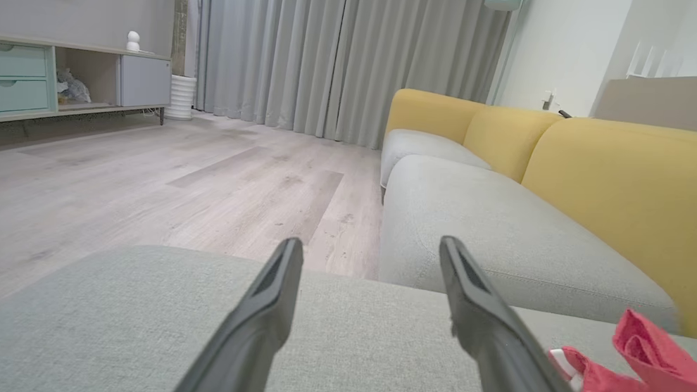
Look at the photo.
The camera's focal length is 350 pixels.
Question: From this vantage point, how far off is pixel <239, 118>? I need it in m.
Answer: 3.73 m.

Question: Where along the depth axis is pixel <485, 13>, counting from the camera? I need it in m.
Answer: 3.28 m.

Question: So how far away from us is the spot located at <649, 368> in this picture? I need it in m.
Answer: 0.21 m.

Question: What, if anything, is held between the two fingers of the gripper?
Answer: The gripper is not holding anything between its fingers.

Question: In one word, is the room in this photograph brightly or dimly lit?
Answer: Brightly

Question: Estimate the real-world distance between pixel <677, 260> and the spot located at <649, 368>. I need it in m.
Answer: 0.70 m.

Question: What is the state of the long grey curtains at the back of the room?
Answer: Drawn closed

